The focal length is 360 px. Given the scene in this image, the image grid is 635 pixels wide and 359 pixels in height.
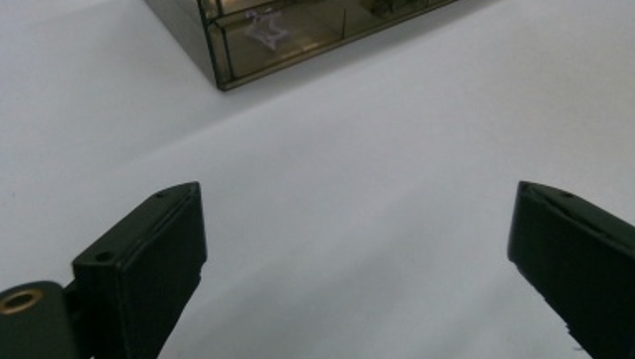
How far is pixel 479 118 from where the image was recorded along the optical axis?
0.184m

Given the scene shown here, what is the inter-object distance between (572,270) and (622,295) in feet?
0.035

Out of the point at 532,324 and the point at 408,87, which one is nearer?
the point at 532,324

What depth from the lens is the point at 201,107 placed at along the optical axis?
0.599 feet

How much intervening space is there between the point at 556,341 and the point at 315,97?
145 millimetres

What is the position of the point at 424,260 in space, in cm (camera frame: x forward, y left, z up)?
(13.7, -4.1, -3.1)

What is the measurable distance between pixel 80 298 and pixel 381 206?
0.113 meters

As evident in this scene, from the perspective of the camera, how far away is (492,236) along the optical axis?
0.143m

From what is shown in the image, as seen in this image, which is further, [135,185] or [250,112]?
[250,112]

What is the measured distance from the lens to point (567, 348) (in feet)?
0.391

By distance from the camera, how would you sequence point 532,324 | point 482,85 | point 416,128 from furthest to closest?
point 482,85 > point 416,128 > point 532,324

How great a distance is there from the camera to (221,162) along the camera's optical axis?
0.531 feet

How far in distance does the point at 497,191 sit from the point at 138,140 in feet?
0.540

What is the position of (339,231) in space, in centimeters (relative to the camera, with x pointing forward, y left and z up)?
(14.3, -0.9, -2.1)

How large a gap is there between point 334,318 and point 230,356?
36 millimetres

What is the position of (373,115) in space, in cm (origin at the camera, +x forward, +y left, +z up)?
(18.3, -2.8, 3.3)

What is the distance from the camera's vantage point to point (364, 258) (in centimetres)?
13.6

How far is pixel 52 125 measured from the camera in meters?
0.173

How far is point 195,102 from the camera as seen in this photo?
0.185 meters

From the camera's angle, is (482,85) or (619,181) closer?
(619,181)

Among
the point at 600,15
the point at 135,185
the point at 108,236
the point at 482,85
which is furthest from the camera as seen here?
the point at 600,15

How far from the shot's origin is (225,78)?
18.1cm

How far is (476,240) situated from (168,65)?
0.593ft
